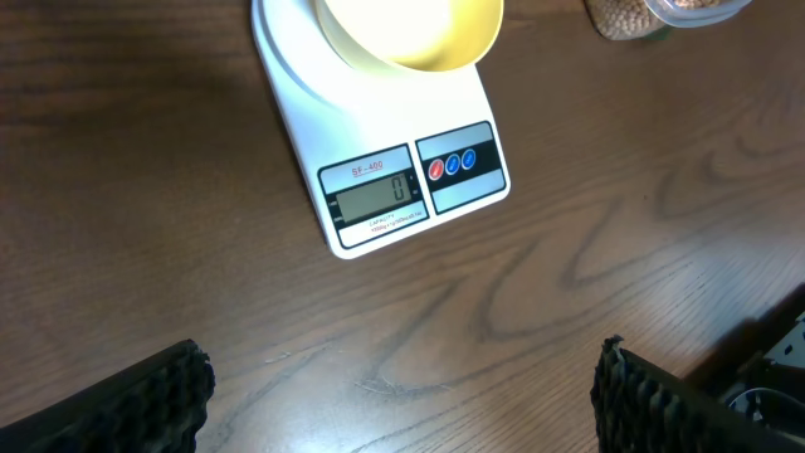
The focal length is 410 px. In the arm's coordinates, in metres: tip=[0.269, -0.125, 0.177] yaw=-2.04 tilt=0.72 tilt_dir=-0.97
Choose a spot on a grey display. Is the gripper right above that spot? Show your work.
Grey display: pixel (371, 196)
Spot straight below the gripper: (293, 320)
Offset right in the picture ~ 0.044 m
Offset up in the picture ~ 0.082 m
Picture right, in the arm's axes = (cos(yaw), sin(yaw)) = (cos(-2.04), sin(-2.04)) = (-0.452, -0.892)
Picture up, in the arm's axes = (-sin(yaw), cos(yaw)) = (0.892, -0.452)
Move = offset right * picture right + offset up * picture up = 0.044 * (-0.452, -0.892) + 0.082 * (0.892, -0.452) = (0.053, -0.076) m
Target = tip + move = (0.269, -0.125) + (0.053, -0.076) = (0.322, -0.201) m
Distance to move = sqrt(0.053**2 + (-0.076)**2) = 0.093 m
Lined up (within 0.02 m)? 0.093 >= 0.02, so no
